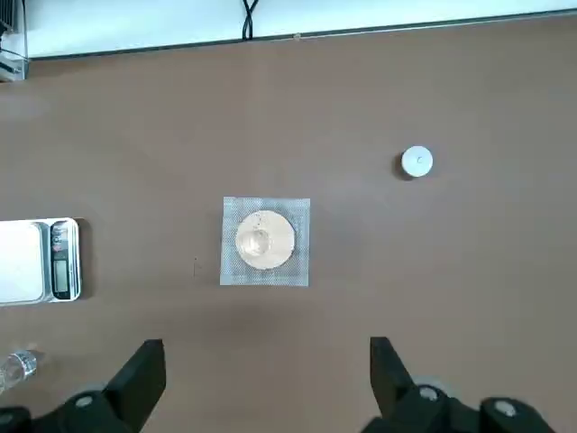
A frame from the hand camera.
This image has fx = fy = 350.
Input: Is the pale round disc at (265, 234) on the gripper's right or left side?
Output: left
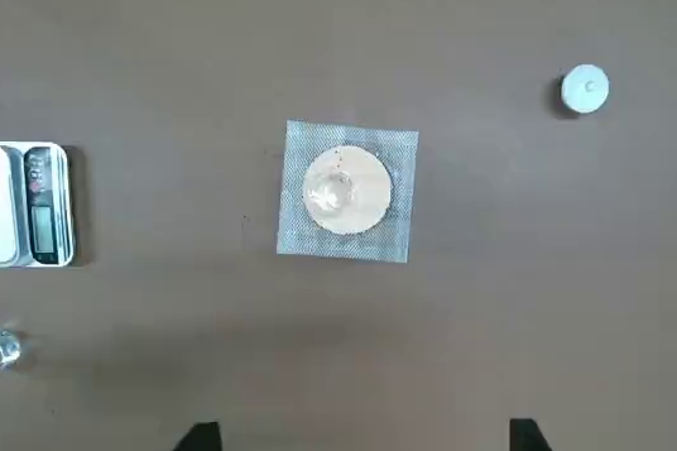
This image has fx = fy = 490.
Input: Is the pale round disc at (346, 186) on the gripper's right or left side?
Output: left
